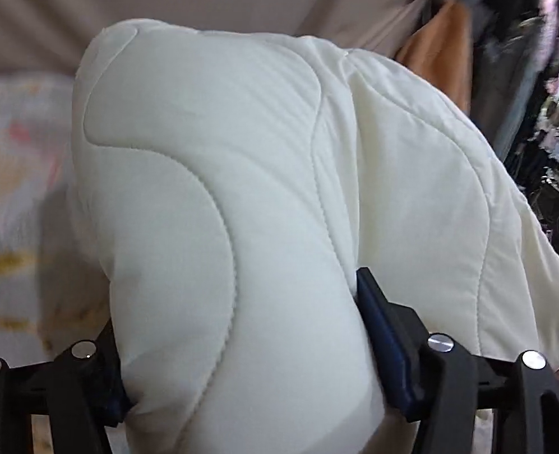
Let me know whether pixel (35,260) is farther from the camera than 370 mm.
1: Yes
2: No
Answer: 2
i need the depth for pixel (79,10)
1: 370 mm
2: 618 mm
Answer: 1
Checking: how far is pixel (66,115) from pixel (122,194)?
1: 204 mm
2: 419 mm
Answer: 2
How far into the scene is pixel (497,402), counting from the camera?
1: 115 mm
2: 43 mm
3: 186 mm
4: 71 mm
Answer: 4
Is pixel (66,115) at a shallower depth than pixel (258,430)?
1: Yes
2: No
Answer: 2
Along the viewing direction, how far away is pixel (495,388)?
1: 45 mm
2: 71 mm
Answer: 2
